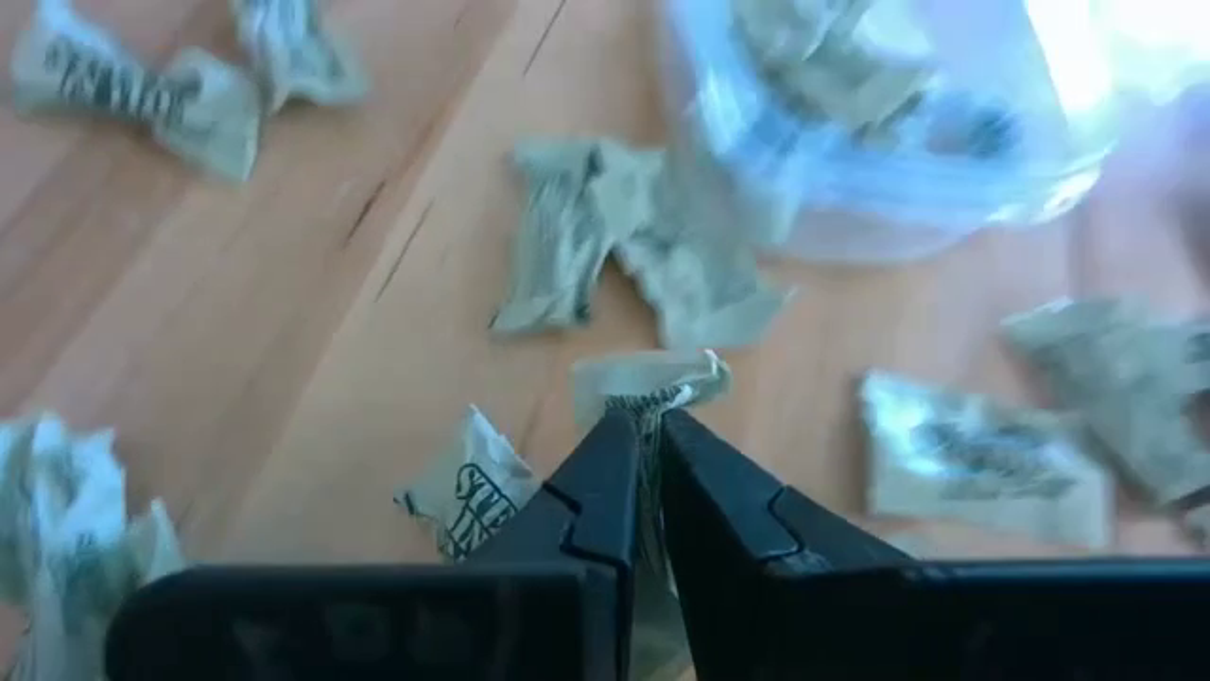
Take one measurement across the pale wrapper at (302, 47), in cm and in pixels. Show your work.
Physical span ≈ 2.1 cm
Edges: (255, 67), (333, 36)
Span in pixels = sqrt((333 - 255)^2 + (67 - 36)^2) = 84 px
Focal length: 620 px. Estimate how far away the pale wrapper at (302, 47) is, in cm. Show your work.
Distance = focal length * physical span / span in pixels = 620 * 2.1 / 84 = 15.5 cm
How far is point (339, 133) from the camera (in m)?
0.150
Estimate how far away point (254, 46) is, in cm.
14.5
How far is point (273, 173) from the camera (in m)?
0.142
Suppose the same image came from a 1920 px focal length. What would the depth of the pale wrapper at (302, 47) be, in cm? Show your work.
Distance = focal length * physical span / span in pixels = 1920 * 2.1 / 84 = 48.0 cm
